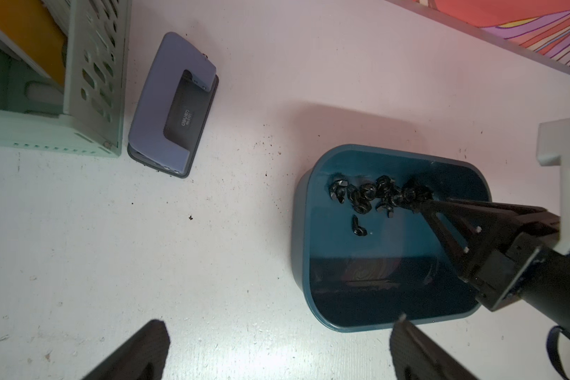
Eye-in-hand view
[request] Looking at the image, how far left or right of the fingertips is the dark teal storage box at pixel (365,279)? No need to be exact.
[reply] right by 4 in
[request] how far is the grey hole punch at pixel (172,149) off the gripper centerline, left or right? No need to be exact.
[reply] left by 4 in
[request] Tell me how much farther the gripper must advance to line up with the grey hole punch. No need to be exact.
[reply] 5 in
[request] how far forward along the gripper's pointing direction is the dark teal storage box relative to the finger tips
No need to be exact.
[reply] 6 in
